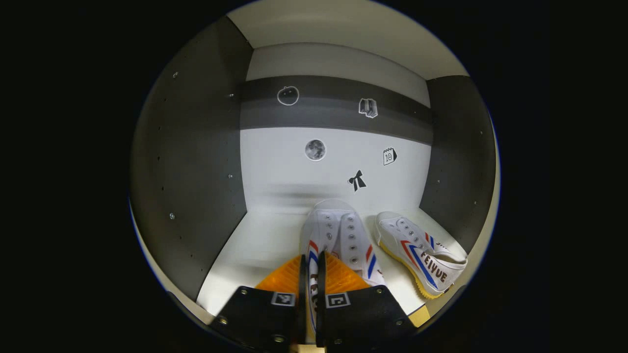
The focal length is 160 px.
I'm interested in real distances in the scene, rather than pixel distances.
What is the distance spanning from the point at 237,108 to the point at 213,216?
229 millimetres

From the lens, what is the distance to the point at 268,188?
32.7 centimetres

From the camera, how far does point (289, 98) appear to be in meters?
0.266

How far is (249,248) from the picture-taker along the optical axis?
0.236 m

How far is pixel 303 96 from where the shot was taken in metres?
0.268

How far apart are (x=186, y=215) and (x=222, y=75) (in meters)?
0.243

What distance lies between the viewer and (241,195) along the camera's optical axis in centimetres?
31.4

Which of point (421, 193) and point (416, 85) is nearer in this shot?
point (416, 85)

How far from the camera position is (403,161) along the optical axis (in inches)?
13.56

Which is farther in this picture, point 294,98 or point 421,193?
point 421,193

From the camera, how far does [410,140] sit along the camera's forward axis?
328 mm

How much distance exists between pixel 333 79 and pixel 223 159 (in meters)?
0.277

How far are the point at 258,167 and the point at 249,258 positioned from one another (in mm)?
202

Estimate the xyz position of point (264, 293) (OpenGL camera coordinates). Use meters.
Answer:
(-0.032, -0.085, -0.072)

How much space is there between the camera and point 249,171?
0.309 m

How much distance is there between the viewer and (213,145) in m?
0.200

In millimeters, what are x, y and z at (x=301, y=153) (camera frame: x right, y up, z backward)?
(-23, 59, -309)

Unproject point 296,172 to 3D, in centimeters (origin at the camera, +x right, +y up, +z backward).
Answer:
(-3.5, 1.6, -32.1)

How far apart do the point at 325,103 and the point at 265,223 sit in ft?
1.009

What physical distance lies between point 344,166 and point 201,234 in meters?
0.304
